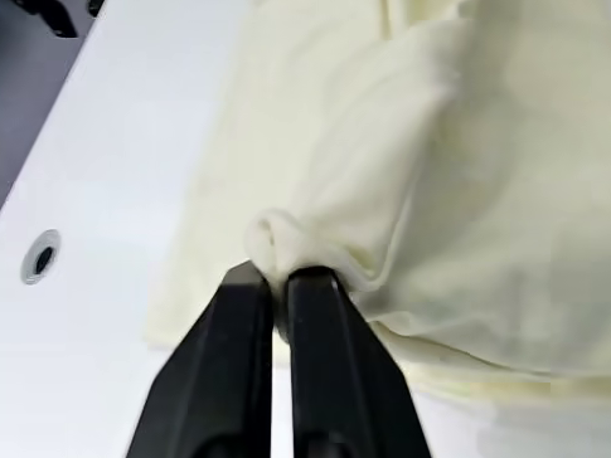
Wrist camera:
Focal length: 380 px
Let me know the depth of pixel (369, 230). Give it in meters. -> The depth is 0.095 m.
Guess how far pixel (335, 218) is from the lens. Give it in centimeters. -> That's 9.7 cm.
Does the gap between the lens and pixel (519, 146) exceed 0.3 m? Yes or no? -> No.
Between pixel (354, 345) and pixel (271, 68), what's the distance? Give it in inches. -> approx 11.9 in
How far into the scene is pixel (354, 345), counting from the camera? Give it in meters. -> Its depth is about 0.062 m.
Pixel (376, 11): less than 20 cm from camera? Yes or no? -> No.
